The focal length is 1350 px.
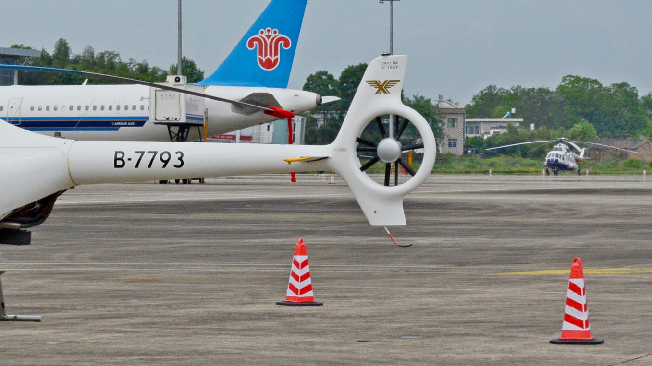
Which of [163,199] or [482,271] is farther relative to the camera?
[163,199]

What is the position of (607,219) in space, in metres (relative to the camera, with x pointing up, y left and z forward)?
(-1.08, -8.38, 40.94)

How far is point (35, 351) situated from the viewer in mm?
14124

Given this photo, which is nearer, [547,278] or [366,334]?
[366,334]

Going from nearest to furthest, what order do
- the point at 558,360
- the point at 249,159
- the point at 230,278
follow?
the point at 558,360, the point at 249,159, the point at 230,278

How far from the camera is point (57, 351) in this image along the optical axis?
1410cm

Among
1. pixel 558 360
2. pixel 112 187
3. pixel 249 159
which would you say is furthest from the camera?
pixel 112 187

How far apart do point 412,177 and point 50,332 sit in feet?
21.2

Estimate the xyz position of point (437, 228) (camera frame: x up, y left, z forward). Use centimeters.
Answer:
(-121, -294, 3613)

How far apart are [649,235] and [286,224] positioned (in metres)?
9.58

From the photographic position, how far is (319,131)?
45.3 meters

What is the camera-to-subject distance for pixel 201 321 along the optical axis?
659 inches

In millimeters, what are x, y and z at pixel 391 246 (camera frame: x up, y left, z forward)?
(-1384, -1417, 29697)

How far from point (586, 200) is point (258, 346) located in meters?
41.2

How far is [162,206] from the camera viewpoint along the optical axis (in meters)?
46.5

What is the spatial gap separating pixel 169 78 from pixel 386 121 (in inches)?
2034

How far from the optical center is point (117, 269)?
24193 mm

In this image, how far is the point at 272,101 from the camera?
180ft

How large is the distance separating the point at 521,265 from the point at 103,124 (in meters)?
35.2

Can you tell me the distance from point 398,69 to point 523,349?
6.05 m

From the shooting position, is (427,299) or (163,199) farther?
(163,199)

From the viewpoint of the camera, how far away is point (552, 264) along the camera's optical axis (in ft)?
84.2

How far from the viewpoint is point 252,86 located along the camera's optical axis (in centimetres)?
5734
